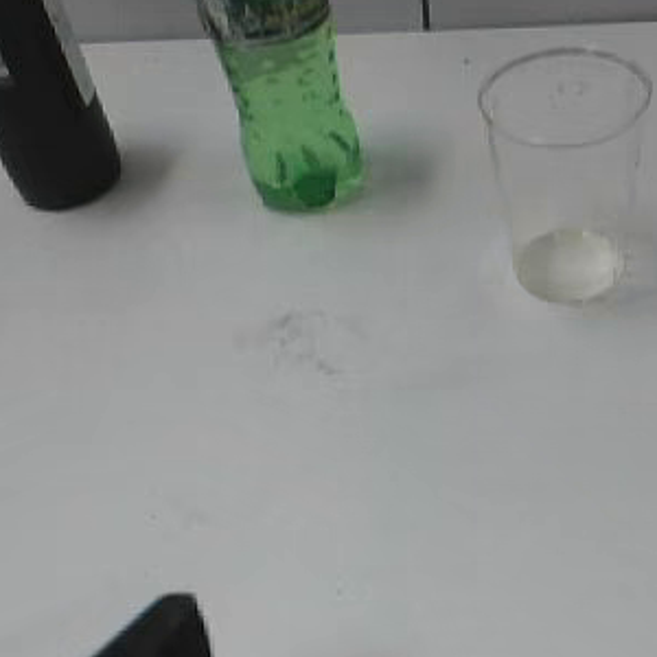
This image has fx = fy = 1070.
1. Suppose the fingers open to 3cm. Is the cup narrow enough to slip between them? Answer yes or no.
No
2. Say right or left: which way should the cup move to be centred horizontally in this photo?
left
